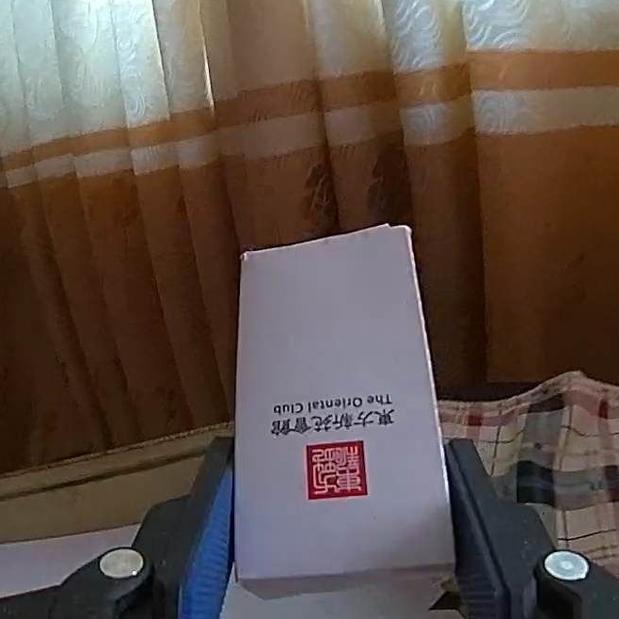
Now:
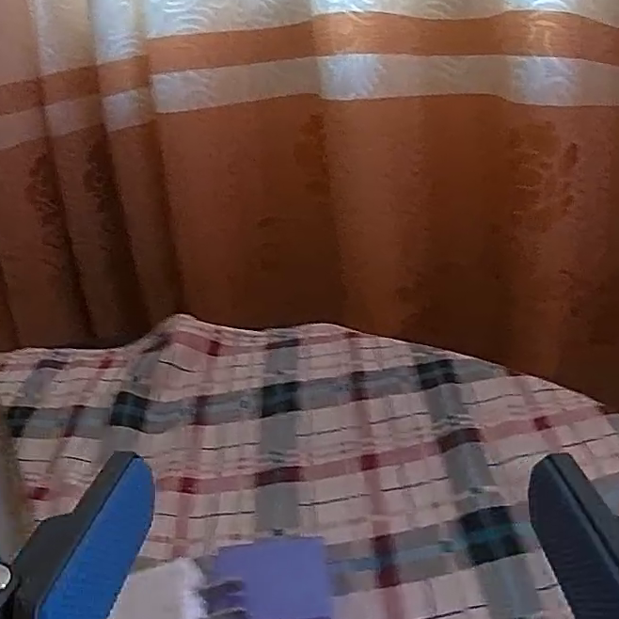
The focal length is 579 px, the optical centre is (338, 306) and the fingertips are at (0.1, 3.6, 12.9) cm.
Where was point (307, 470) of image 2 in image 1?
out of view
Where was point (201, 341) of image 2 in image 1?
[593, 401]
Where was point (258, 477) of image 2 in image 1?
out of view
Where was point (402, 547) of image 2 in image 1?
out of view
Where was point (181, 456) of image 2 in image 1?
[614, 539]
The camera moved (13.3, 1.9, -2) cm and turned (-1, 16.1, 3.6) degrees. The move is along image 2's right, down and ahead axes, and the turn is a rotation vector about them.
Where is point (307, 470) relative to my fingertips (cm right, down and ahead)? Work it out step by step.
In image 1: out of view, so can't triangulate
Depth ≈ 24.7 cm
Right of the camera ≈ -1.4 cm
Down from the camera ≈ 7.2 cm
Offset = (right, down, depth) − fingertips = (-1.4, 7.2, 24.7) − (0.1, 3.6, 12.9) = (-1.5, 3.6, 11.8) cm
Would closing now pinch that exact spot? no
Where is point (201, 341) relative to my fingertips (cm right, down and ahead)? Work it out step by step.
In image 1: (593, 401)
Lens distortion: too large to triangulate
Depth ≈ 33.0 cm
Right of the camera = (x − centre x) × depth ÷ focal length = (201 − 338) × 33.0 ÷ 579 = -7.8 cm
Down from the camera = (y − centre y) × depth ÷ focal length = (341 − 306) × 33.0 ÷ 579 = 2.0 cm
Offset = (right, down, depth) − fingertips = (-7.8, 2.0, 33.0) − (0.1, 3.6, 12.9) = (-7.9, -1.6, 20.1) cm
Would closing now pinch that exact spot? no
